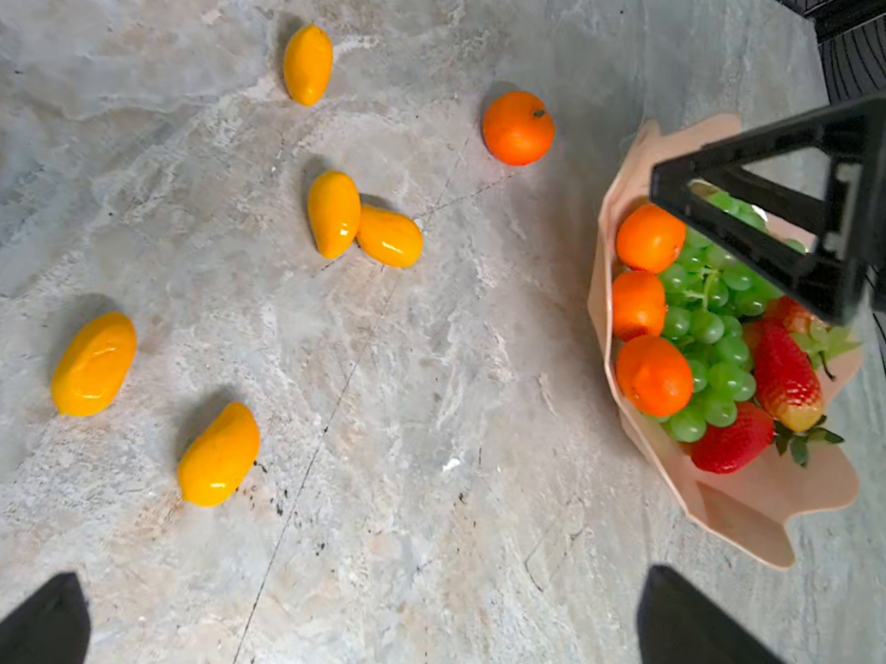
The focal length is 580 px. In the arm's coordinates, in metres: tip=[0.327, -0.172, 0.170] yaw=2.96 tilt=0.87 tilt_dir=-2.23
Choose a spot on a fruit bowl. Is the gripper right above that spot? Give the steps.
Fruit bowl: at (747, 503)
Spot straight below the gripper: (171, 502)
Offset right in the image ≈ 0.324 m
Offset up in the image ≈ -0.014 m
Image right, in the arm's axes = (cos(yaw), sin(yaw)) = (cos(2.96), sin(2.96)) = (-0.984, 0.181)
Image up, in the arm's axes = (-sin(yaw), cos(yaw)) = (-0.181, -0.984)
Move = offset right × image right + offset up × image up = 0.324 × (-0.984, 0.181) + (-0.014) × (-0.181, -0.984) = (-0.316, 0.072) m
Target = tip + move = (0.327, -0.172) + (-0.316, 0.072) = (0.011, -0.100) m
Length of the move = √((-0.316)² + 0.072²) = 0.324 m
Lined up (within 0.02 m)? 0.324 ≥ 0.02, so no
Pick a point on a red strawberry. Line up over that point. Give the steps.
Red strawberry: at (730, 446)
Spot straight below the gripper: (171, 502)
Offset right in the image ≈ 0.304 m
Offset up in the image ≈ 0.016 m
Image right, in the arm's axes = (cos(yaw), sin(yaw)) = (cos(2.96), sin(2.96)) = (-0.984, 0.181)
Image up, in the arm's axes = (-sin(yaw), cos(yaw)) = (-0.181, -0.984)
Move = offset right × image right + offset up × image up = 0.304 × (-0.984, 0.181) + 0.016 × (-0.181, -0.984) = (-0.302, 0.039) m
Target = tip + move = (0.327, -0.172) + (-0.302, 0.039) = (0.025, -0.133) m
Length of the move = √((-0.302)² + 0.039²) = 0.305 m
Lined up to begin with (within 0.02 m)? 0.305 ≥ 0.02, so no
